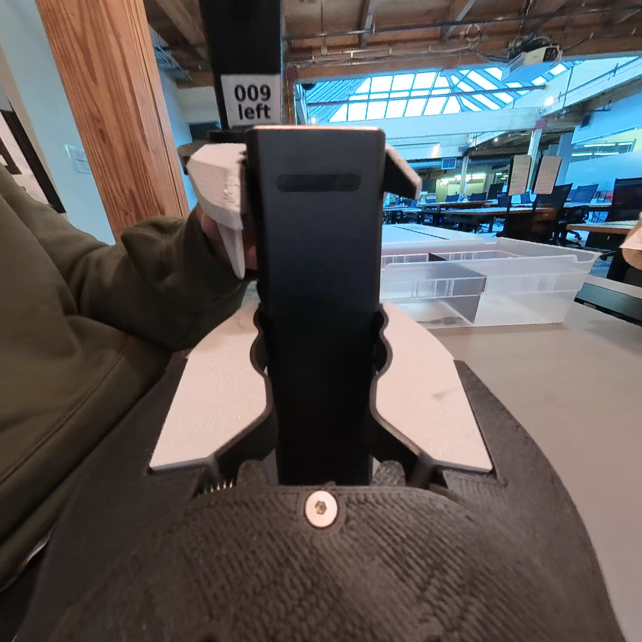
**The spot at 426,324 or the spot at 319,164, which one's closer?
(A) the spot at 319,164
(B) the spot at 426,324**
A

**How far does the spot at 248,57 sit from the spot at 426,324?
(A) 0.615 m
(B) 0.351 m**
B

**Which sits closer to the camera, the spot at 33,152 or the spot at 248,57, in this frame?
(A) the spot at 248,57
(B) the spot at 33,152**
A

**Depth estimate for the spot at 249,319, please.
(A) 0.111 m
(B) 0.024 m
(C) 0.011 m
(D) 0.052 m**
A

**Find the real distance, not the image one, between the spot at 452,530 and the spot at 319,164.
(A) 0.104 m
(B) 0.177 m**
A

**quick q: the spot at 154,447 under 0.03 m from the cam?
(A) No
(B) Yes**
A

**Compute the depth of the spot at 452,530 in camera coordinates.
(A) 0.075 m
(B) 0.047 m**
B

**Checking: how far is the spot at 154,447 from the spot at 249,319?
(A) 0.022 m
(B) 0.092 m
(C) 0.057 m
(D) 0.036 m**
C

